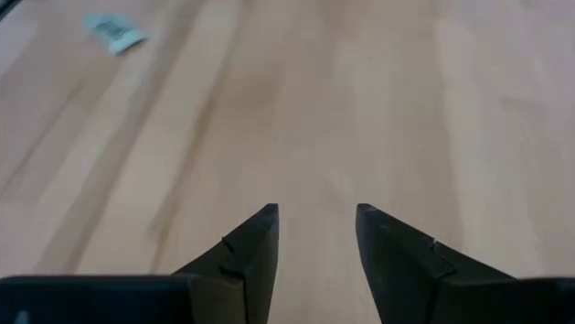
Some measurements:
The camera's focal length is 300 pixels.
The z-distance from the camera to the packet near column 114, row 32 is 276 millimeters.
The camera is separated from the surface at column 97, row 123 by 227 millimeters.
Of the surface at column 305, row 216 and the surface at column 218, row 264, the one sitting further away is the surface at column 305, row 216.
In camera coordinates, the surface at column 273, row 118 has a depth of 232 millimeters.
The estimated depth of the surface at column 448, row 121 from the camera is 233 millimeters.
